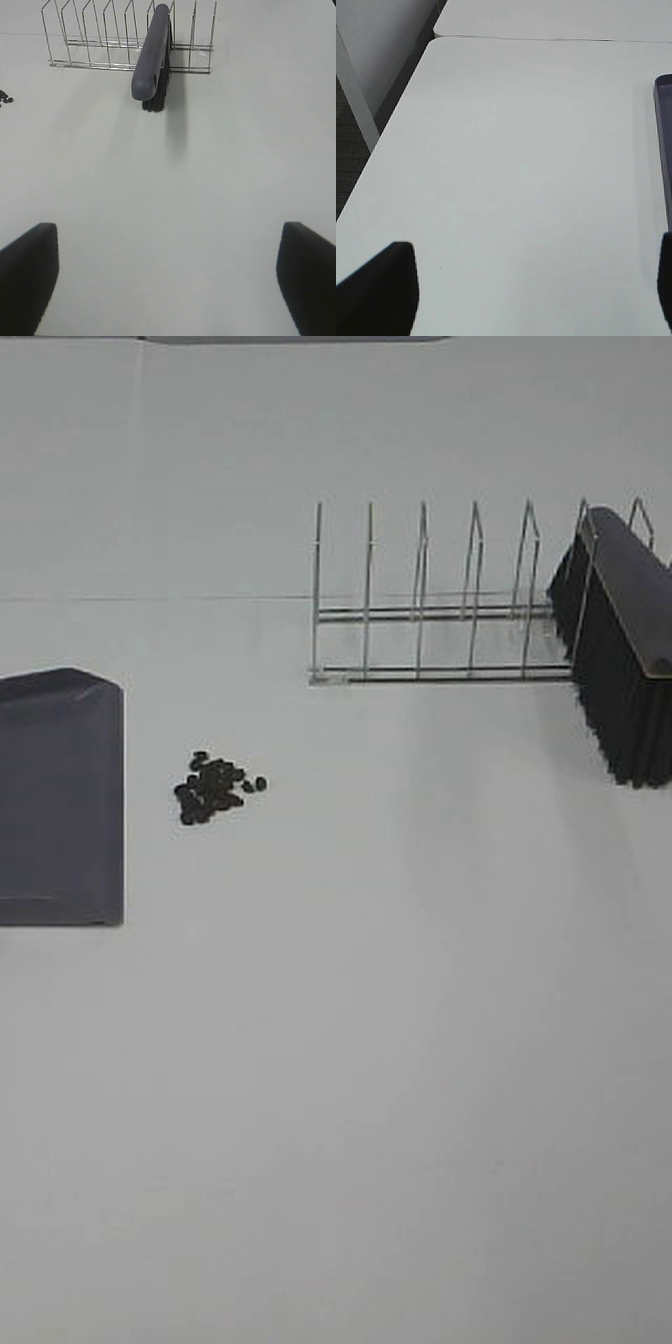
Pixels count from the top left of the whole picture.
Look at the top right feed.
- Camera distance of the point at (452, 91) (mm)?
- approximately 591 mm
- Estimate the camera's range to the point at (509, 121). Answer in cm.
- approximately 53.9 cm
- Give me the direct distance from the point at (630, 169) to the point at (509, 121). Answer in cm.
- approximately 17.1 cm
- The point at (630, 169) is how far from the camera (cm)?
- approximately 46.9 cm
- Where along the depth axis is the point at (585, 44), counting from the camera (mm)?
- approximately 649 mm
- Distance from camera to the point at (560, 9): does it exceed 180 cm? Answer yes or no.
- no
